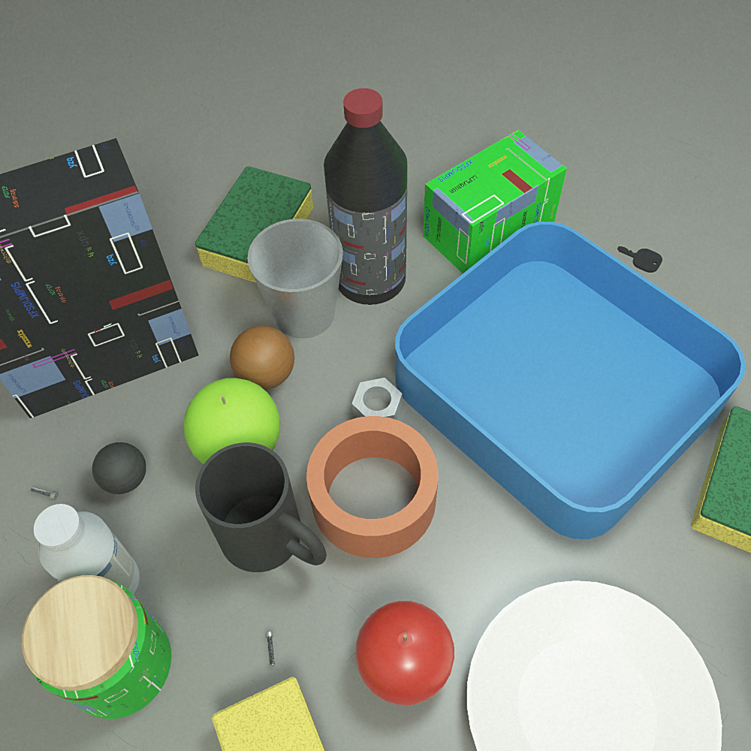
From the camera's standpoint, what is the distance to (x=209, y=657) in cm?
62.1

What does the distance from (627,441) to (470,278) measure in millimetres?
198

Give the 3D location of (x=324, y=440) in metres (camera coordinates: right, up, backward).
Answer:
(-0.041, -0.052, -0.662)

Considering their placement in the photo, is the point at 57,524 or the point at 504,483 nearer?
the point at 57,524

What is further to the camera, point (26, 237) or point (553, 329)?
point (553, 329)

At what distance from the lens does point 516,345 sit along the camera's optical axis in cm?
76.1

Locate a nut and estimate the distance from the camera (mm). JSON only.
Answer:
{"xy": [375, 392], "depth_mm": 729}

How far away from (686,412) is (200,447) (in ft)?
1.364

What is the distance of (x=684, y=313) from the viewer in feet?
2.355

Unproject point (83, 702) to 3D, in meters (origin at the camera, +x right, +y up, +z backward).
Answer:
(-0.191, -0.215, -0.543)

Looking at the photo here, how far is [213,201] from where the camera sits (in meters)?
0.870

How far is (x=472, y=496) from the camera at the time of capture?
0.686 m

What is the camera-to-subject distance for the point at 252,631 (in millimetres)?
631

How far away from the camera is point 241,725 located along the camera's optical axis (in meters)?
0.566

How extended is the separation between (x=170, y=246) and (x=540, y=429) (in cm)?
41.1

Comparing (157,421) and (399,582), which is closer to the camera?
(399,582)

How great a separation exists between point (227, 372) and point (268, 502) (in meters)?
0.138

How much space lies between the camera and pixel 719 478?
65.5cm
